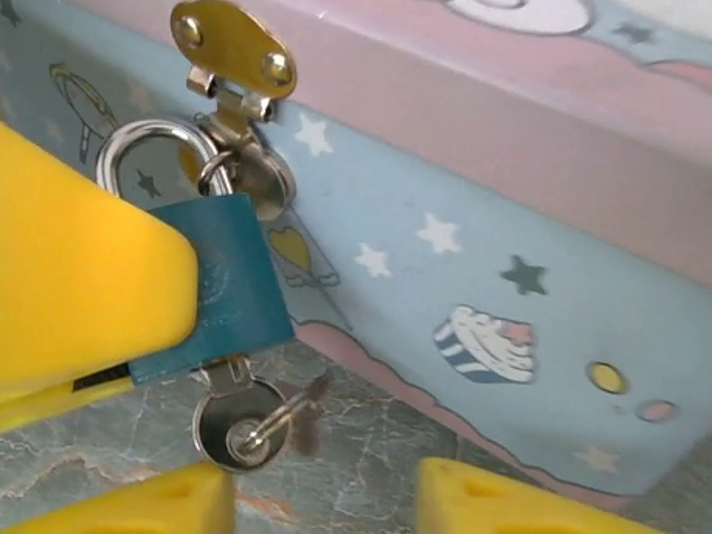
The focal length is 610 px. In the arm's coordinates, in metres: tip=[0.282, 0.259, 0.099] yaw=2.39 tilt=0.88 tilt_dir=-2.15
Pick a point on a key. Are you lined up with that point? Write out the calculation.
Key: at (241, 430)
Where the gripper would land if it went straight down: (389, 502)
Gap right in the picture ≈ -0.012 m
Gap up in the picture ≈ 0.007 m
Picture right, in the arm's axes = (cos(yaw), sin(yaw)) = (cos(2.39), sin(2.39)) = (-0.731, 0.683)
Picture up, in the arm's axes = (-sin(yaw), cos(yaw)) = (-0.683, -0.731)
Move = gap right × picture right + gap up × picture up = -0.012 × (-0.731, 0.683) + 0.007 × (-0.683, -0.731) = (0.004, -0.013) m
Target = tip + move = (0.282, 0.259) + (0.004, -0.013) = (0.286, 0.246) m
Distance to move = √(0.004² + (-0.013)²) = 0.014 m
Lined up (within 0.02 m)? 0.014 < 0.02, so yes
